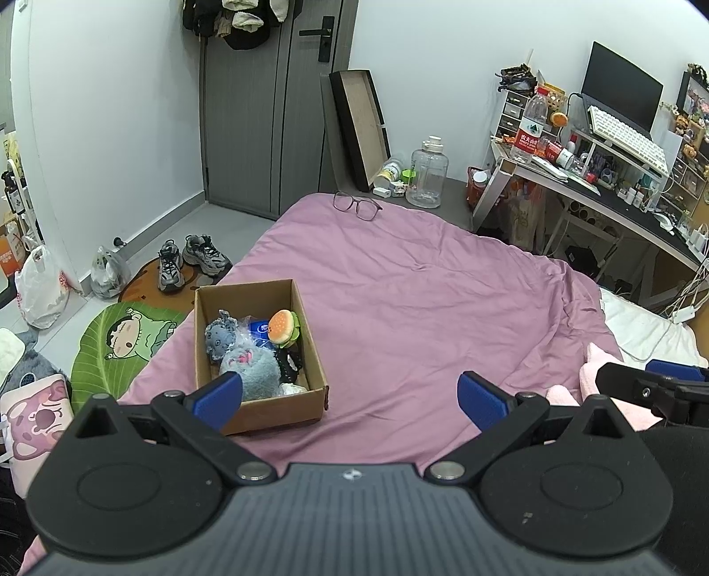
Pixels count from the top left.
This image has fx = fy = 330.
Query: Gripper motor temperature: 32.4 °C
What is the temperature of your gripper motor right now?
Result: 32.4 °C
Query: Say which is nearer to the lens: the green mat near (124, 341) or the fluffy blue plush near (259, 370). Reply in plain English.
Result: It looks like the fluffy blue plush is nearer.
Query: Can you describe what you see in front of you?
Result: A bedroom with a cardboard box of plush toys on a purple-covered bed, a grey door behind it, and a cluttered desk with a monitor on the right.
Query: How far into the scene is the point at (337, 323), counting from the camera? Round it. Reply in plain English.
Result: 22 inches, roughly.
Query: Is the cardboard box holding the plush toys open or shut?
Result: Open at the top
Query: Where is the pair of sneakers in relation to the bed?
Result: The sneakers are on the floor next to the bed, to its left.
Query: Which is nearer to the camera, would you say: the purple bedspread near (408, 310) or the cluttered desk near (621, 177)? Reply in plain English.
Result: The purple bedspread sits closer.
